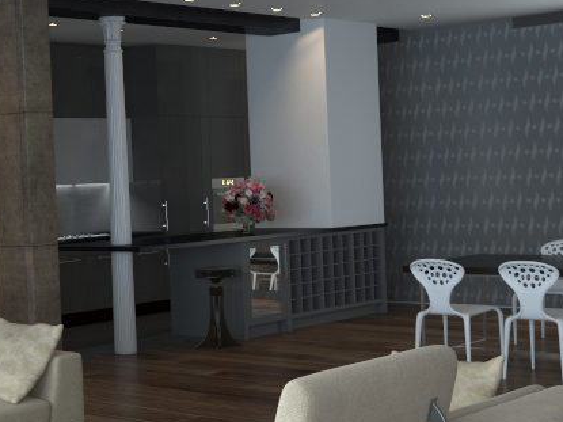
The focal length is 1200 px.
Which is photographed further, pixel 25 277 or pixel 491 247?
pixel 491 247

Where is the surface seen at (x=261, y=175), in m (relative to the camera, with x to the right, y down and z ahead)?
(-0.21, -0.36, 12.45)

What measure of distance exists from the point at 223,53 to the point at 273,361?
5484 mm

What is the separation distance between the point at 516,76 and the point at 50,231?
574 centimetres

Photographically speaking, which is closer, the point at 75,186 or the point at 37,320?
the point at 37,320

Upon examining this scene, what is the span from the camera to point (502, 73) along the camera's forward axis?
503 inches

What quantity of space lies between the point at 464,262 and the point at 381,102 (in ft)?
14.1

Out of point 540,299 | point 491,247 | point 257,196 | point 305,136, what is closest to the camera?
point 540,299

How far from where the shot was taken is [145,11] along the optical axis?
10.3 metres

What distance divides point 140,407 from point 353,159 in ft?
16.6

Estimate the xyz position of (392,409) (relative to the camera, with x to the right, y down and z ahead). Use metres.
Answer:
(0.31, 0.57, 3.52)

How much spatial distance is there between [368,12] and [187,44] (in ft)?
8.61

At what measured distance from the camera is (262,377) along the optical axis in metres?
8.89

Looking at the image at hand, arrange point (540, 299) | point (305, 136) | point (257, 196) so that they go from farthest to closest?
1. point (305, 136)
2. point (257, 196)
3. point (540, 299)

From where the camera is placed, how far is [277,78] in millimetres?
12254

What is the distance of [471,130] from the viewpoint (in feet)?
42.7

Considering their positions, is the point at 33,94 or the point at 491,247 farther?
the point at 491,247

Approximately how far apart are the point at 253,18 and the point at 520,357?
13.4 ft

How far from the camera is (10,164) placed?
8.97 metres

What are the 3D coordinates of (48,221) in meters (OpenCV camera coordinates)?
(-1.77, 0.08, 9.00)

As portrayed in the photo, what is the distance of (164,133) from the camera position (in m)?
13.4

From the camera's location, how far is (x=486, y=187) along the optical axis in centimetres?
1296

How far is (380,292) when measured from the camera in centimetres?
1274
